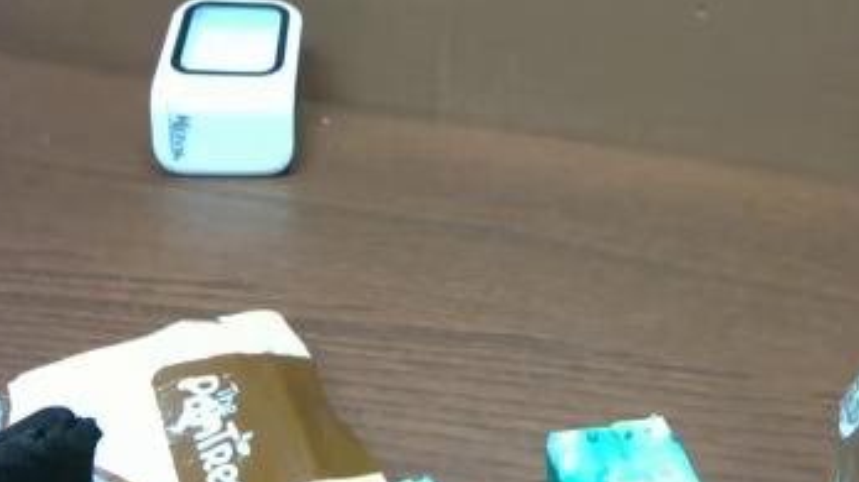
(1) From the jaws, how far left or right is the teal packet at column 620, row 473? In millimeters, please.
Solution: Right: 37 mm.
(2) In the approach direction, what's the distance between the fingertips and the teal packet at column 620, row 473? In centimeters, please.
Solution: Roughly 14.9 cm.
